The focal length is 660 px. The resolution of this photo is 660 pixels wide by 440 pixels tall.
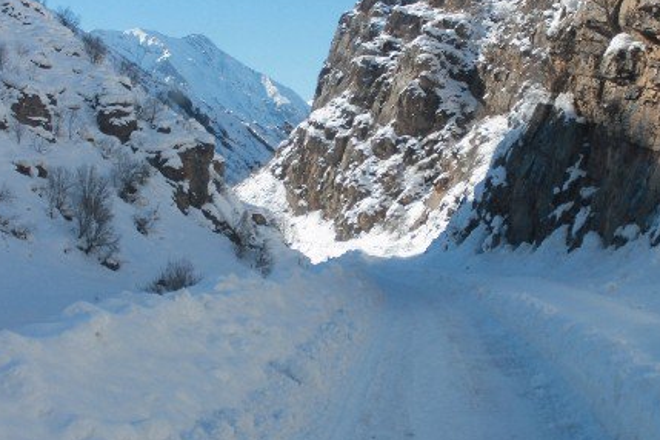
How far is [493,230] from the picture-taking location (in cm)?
3940

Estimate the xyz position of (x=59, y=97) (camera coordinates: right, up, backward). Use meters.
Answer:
(-15.16, 6.85, -37.82)

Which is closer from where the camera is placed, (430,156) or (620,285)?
(620,285)

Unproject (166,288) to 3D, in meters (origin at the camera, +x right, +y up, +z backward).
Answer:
(-6.02, -2.54, -24.76)

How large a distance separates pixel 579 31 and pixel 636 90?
624cm

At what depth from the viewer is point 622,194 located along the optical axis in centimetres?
2457

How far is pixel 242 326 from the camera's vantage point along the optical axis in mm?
10859

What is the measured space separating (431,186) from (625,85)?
1872 inches

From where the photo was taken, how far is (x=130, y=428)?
20.8 ft

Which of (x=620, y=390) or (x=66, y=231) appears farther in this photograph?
(x=66, y=231)

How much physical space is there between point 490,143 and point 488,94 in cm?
1394

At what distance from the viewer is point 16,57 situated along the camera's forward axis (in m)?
39.2

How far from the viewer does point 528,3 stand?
74.1 metres

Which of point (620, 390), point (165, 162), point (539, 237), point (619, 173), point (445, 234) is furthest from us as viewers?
point (445, 234)

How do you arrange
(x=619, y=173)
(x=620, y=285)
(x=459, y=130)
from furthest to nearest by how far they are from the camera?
(x=459, y=130) > (x=619, y=173) > (x=620, y=285)

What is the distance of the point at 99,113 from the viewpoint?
39.0m

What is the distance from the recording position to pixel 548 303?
48.7 ft

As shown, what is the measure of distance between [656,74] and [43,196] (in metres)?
25.2

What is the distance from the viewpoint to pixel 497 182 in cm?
4060

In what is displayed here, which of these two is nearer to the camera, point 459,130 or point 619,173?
point 619,173

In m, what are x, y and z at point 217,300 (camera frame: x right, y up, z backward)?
(-1.92, -1.39, -11.47)

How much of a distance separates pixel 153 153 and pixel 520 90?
40.7 m

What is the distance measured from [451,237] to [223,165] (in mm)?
17152
